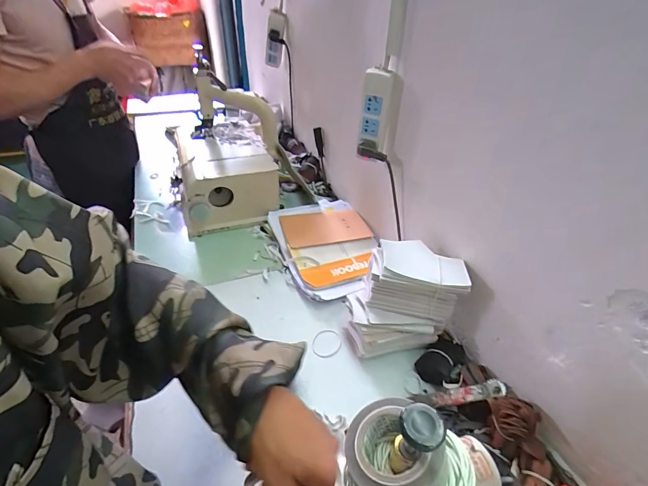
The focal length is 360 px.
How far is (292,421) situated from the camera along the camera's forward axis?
314mm

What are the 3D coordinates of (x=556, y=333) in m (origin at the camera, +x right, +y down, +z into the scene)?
(0.293, 0.114, 0.449)

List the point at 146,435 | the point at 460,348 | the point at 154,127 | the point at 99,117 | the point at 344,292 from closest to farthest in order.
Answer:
the point at 146,435
the point at 460,348
the point at 344,292
the point at 99,117
the point at 154,127

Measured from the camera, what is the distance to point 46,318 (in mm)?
270

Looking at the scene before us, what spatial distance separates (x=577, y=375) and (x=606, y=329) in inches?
3.32

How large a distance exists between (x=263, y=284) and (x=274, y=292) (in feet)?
0.11

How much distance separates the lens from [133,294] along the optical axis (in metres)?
0.34

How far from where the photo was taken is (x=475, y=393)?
1.779 ft

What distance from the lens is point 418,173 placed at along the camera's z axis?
688 millimetres

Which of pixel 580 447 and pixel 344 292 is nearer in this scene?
pixel 580 447

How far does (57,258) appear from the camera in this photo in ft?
0.88

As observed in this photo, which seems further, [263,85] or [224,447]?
[263,85]

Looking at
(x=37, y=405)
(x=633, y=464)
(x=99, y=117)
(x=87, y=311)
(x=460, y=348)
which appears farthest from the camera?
(x=99, y=117)

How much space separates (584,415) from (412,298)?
257 mm

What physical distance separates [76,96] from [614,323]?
3.761 feet

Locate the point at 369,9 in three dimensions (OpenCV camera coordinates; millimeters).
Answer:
(78, -398, 607)

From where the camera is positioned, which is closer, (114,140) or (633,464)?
(633,464)

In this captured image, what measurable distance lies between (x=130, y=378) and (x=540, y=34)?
552mm

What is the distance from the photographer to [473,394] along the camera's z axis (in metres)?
0.54

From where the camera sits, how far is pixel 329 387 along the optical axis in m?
0.61

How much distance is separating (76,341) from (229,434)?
172 mm

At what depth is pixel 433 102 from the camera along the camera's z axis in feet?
1.80

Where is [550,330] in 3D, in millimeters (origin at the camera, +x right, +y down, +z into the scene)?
(290, 112, 456)
